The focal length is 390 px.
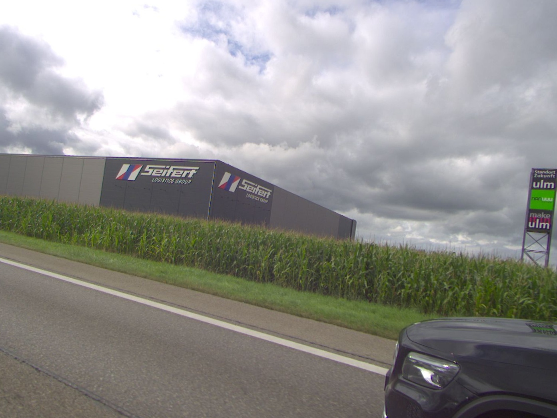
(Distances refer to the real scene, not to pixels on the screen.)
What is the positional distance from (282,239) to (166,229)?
5197mm

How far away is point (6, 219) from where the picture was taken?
2104 centimetres

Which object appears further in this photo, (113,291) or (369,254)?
(369,254)

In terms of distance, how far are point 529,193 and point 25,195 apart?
270 ft

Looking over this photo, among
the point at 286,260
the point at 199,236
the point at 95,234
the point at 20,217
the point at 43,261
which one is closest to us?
the point at 43,261

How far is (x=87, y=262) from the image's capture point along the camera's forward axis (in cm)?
1136

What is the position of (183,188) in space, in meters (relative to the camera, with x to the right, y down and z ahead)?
(-18.34, -3.78, 75.24)

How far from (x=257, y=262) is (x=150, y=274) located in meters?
4.28

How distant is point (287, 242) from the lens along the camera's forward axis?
14.6 metres

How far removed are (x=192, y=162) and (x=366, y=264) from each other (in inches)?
2606

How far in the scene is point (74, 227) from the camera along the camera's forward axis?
1946 cm

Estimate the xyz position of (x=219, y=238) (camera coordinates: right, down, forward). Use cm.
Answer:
(-257, 122, 1682)

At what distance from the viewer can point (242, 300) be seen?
8.85 metres

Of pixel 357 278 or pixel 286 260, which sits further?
pixel 286 260

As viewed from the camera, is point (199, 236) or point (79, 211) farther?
point (79, 211)

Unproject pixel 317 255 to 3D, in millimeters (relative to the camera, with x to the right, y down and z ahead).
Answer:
(1324, 1561, 13831)

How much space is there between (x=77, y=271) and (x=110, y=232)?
890 cm

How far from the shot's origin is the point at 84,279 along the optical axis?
27.9 feet

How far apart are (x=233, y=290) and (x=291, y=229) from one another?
7.86 m

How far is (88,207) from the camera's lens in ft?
66.5

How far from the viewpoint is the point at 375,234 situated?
1383cm

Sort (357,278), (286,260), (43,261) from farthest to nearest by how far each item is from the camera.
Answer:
(286,260)
(357,278)
(43,261)

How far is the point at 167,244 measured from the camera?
15.9 metres
